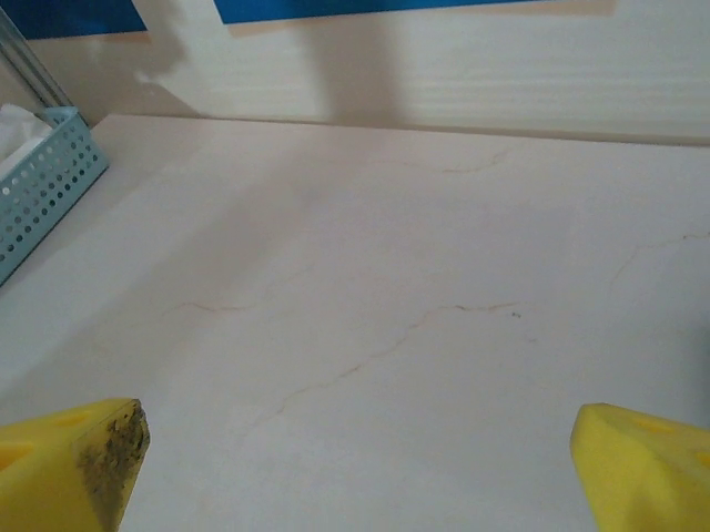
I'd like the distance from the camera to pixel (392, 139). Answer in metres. 0.508 metres
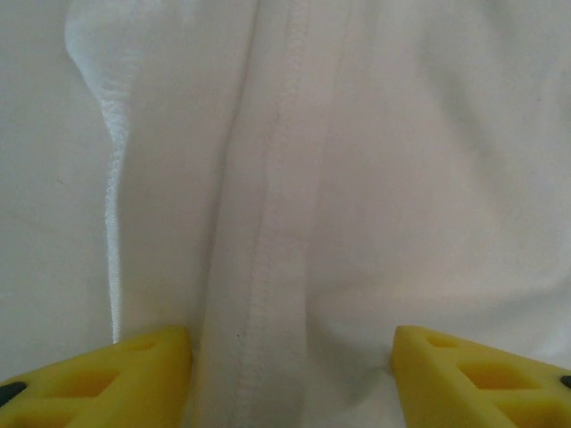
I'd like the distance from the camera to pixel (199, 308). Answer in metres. 0.097 metres
